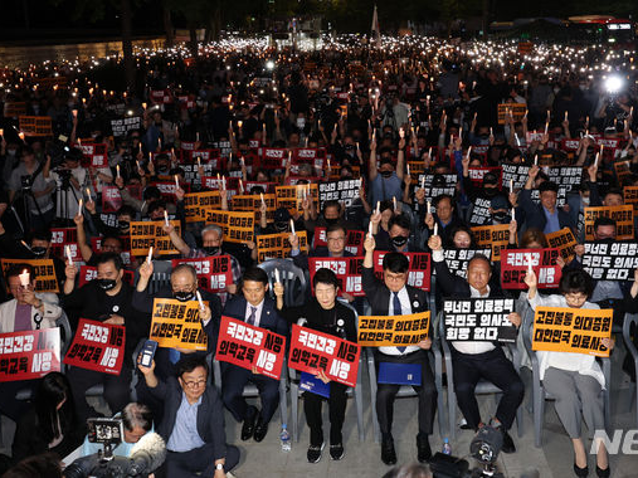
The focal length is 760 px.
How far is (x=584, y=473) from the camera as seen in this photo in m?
6.12

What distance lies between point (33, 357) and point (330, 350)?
8.62 ft

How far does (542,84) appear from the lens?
64.2 ft

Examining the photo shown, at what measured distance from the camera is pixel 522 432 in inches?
266

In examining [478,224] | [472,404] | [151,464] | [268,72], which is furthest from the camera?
[268,72]

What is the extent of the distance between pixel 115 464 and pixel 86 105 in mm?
17728

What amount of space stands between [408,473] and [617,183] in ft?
29.0

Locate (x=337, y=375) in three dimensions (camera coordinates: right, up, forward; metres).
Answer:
(0.16, -1.14, 6.29)

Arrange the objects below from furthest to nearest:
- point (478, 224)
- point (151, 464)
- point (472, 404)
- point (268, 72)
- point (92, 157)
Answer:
point (268, 72) > point (92, 157) > point (478, 224) > point (472, 404) > point (151, 464)

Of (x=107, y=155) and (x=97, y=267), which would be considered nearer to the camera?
(x=97, y=267)

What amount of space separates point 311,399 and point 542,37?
61.9 m

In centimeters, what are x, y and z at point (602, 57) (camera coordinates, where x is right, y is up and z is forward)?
(1392, 894, 3702)

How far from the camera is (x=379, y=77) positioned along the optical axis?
28.4 meters

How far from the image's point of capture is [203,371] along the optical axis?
5704mm

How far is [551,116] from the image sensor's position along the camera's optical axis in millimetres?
17961

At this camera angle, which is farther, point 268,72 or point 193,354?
point 268,72

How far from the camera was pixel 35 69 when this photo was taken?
106 feet

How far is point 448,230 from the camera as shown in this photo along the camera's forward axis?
9235mm

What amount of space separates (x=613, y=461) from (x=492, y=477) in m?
2.64

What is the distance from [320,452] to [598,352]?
8.15 feet

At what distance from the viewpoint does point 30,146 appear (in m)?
12.2

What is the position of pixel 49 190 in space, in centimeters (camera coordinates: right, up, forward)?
(-388, 70, 1092)

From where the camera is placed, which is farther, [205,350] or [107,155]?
[107,155]
